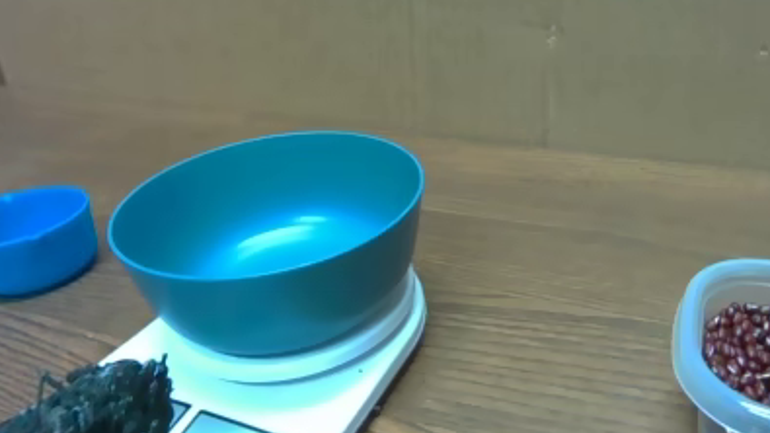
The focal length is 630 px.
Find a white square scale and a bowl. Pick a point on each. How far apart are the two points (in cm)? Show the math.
White square scale: pixel (268, 420), depth ≈ 30.7 cm
Bowl: pixel (260, 236), depth ≈ 41.9 cm
Difference in the image plane ≈ 8.8 cm
Depth difference = 41.9 - 30.7 = 11.2 cm
Straight-line distance = √(difference in the image plane² + depth difference²) = √(8.8² + 11.2²) = 14.2 cm
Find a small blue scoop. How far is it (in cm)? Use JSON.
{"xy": [47, 233], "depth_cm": 43.0}
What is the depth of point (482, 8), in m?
0.631
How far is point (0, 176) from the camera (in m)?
0.633
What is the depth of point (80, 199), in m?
0.476
